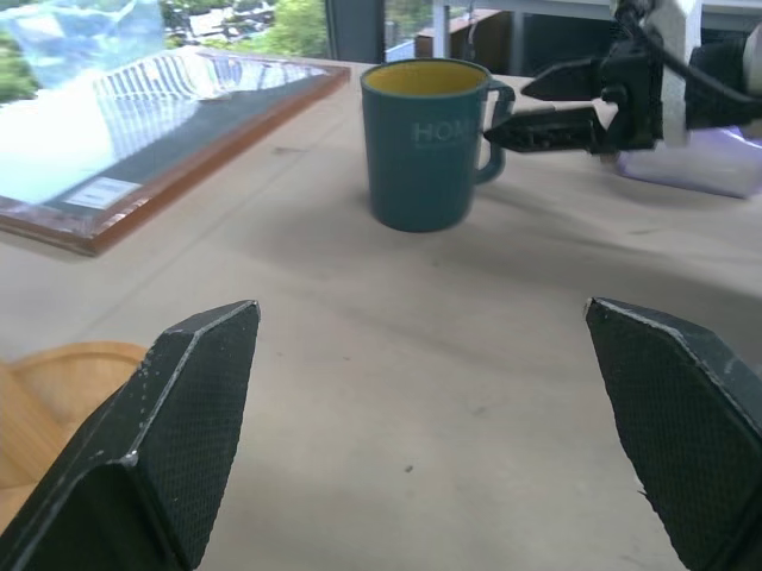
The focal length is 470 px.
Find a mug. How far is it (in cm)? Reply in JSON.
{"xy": [424, 106], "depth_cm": 25.6}
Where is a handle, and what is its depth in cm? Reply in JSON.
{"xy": [506, 98], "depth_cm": 30.9}
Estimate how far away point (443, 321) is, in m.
0.248
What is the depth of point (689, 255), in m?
0.281
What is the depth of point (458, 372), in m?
0.221
